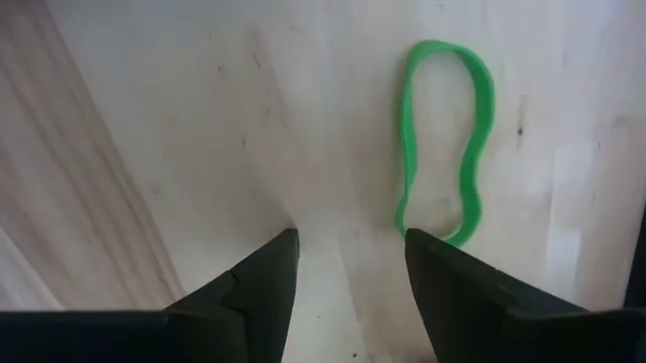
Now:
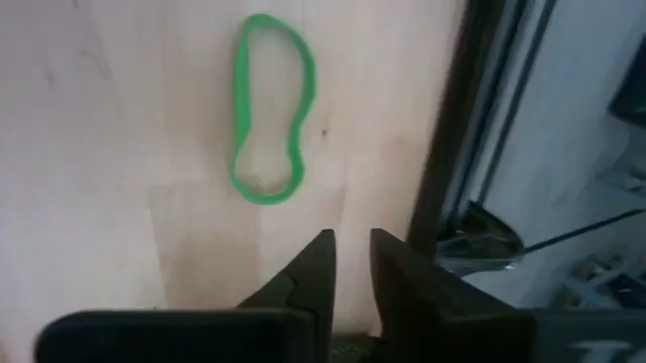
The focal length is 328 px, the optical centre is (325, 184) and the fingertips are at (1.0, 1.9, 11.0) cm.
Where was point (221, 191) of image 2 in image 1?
[395, 236]
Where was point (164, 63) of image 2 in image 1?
[335, 111]
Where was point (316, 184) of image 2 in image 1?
[514, 194]
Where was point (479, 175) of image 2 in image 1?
out of view
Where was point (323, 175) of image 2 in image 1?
[522, 183]
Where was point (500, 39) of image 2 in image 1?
out of view
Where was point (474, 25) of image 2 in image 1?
out of view
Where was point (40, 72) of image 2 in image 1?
[236, 140]
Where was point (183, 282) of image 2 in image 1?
[378, 326]
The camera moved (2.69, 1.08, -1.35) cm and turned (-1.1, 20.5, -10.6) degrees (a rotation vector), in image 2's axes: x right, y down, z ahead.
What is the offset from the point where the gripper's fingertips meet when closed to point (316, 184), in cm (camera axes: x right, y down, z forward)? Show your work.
In image 1: (514, 194)
Lens distortion: small
Without the rotation = (514, 194) rotated by (1.1, -20.5, 10.6) degrees = (376, 207)
Parallax in x = 376 - 316 = 60 px
Pixels from centre = 376 - 325 = 51 px
Depth = (focal length · move right - pixels from centre · move ahead) / parallax = (328 · 2.69 - 51 · (-1.35)) / 60 = (882.32 - (-68.85)) / 60 = 951.17 / 60 = 15.9 cm
Right of the camera = (x - centre x) · depth / focal length = (316 - 325) · 15.9 / 328 = -0.4 cm
Down from the camera = (y - centre y) · depth / focal length = (184 - 184) · 15.9 / 328 = 0.0 cm
Offset = (right, down, depth) - fingertips = (-0.4, 0.0, 15.9) - (1.0, 1.9, 11.0) = (-1.4, -1.9, 4.9) cm
Would closing now pinch that exact spot? no
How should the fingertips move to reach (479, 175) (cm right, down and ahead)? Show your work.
In image 1: out of view, so can't triangulate
Depth by eye ≈ 17.9 cm
Right of the camera = (x - centre x) · depth / focal length = (479 - 325) · 17.9 / 328 = 8.4 cm
Down from the camera = (y - centre y) · depth / focal length = (175 - 184) · 17.9 / 328 = -0.5 cm
Offset = (right, down, depth) - fingertips = (8.4, -0.5, 17.9) - (1.0, 1.9, 11.0) = (7.4, -2.4, 6.9) cm
Would closing now pinch that exact spot? no
